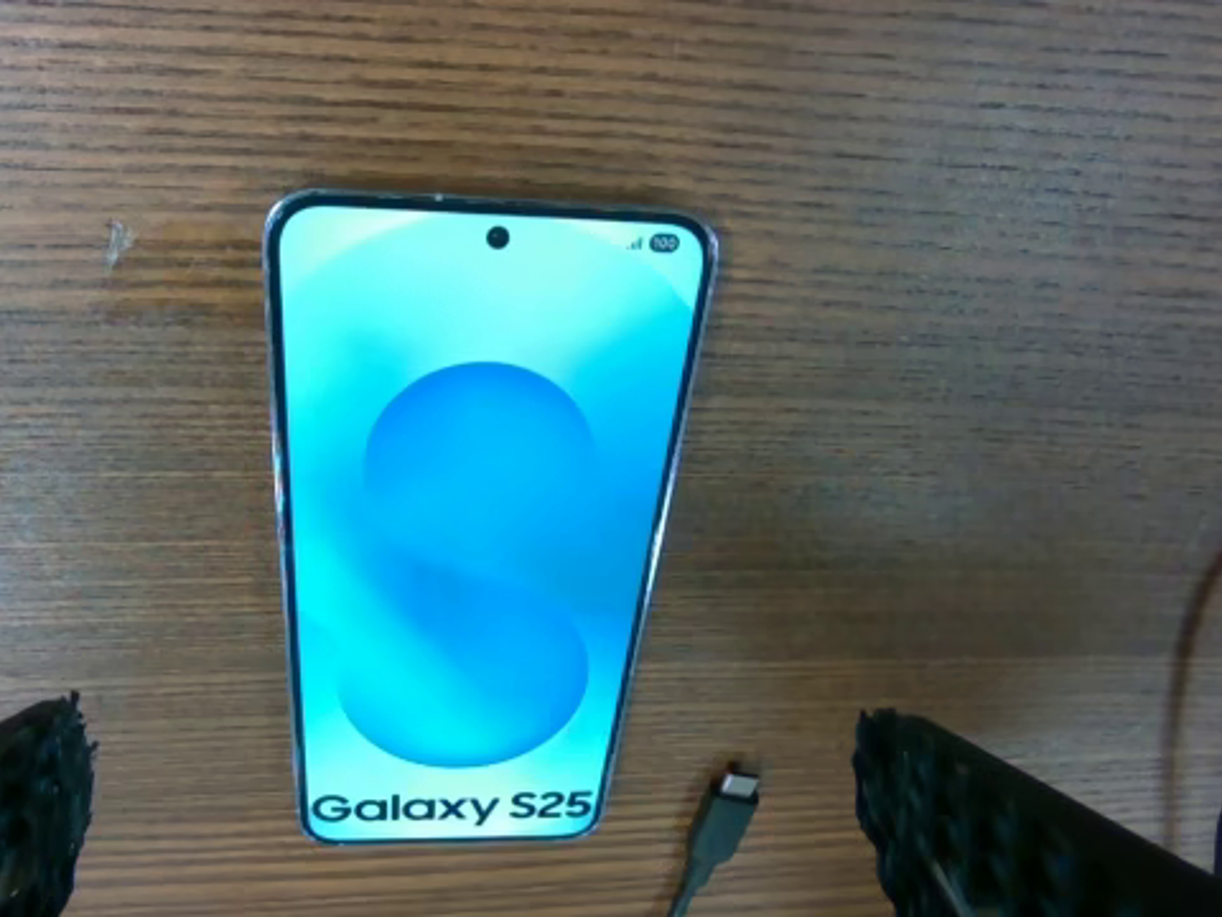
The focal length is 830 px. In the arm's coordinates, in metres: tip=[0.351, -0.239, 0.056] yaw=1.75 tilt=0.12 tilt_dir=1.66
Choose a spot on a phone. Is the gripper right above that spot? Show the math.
Phone: at (484, 322)
Where the gripper would land: (446, 503)
Error right in the picture ≈ 0.006 m
Error up in the picture ≈ 0.033 m
Picture right, in the arm's axes = (cos(yaw), sin(yaw)) = (cos(1.75), sin(1.75)) = (-0.178, 0.984)
Picture up, in the arm's axes = (-sin(yaw), cos(yaw)) = (-0.984, -0.178)
Move = error right × picture right + error up × picture up = 0.006 × (-0.178, 0.984) + 0.033 × (-0.984, -0.178) = (-0.034, 0.000) m
New position = tip + move = (0.351, -0.239) + (-0.034, 0.000) = (0.317, -0.239) m
Distance to move = √((-0.034)² + 0.000²) = 0.034 m
Lined up (within 0.02 m)? 0.034 ≥ 0.02, so no
